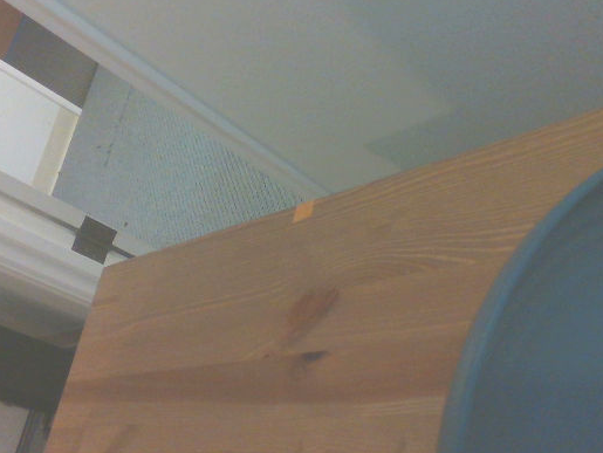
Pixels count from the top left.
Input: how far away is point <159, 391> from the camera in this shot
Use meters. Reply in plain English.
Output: The camera sees point <159, 391> at a depth of 0.625 meters.
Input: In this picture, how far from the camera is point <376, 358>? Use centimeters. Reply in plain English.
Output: Seen from the camera, point <376, 358> lies at a depth of 46.8 centimeters.
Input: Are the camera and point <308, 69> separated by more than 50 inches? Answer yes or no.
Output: No
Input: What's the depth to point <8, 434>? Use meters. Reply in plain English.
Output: Point <8, 434> lies at roughly 2.302 meters from the camera.
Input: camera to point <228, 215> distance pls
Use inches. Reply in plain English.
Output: The distance between the lens and point <228, 215> is 85.4 inches.
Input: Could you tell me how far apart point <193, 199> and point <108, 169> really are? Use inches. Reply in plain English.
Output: A string stretched from point <193, 199> to point <108, 169> would measure 32.9 inches.
